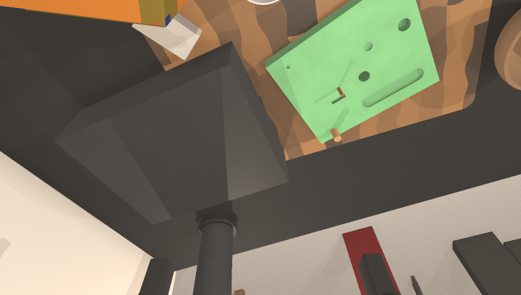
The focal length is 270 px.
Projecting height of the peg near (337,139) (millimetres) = 23 mm
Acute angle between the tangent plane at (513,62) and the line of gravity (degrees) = 44 deg
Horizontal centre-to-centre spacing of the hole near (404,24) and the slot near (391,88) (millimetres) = 87 mm
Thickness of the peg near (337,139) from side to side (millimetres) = 11 mm
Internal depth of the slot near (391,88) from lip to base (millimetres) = 4 mm
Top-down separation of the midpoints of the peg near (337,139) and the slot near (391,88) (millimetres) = 101 mm
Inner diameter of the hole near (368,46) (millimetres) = 11 mm
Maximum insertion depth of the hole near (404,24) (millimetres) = 11 mm
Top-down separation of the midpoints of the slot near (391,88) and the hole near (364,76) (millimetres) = 49 mm
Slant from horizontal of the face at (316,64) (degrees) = 0 deg
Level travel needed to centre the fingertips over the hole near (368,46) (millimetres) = 148 mm
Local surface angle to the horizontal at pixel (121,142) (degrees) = 0 deg
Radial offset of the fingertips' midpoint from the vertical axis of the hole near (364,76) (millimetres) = 159 mm
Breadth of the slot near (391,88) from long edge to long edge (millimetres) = 20 mm
